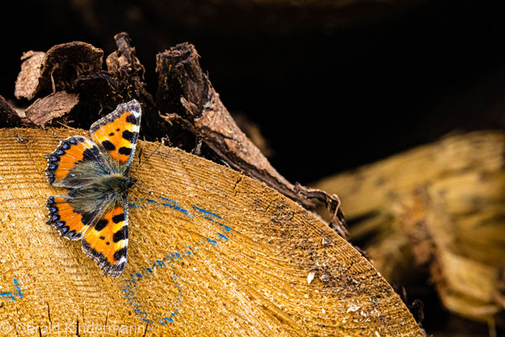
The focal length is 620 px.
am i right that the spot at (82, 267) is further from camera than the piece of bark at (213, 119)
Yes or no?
No
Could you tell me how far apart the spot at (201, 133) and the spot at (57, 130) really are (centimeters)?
4 cm
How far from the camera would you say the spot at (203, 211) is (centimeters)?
15 cm
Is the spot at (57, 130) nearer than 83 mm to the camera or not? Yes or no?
No
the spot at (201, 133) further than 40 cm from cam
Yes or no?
No
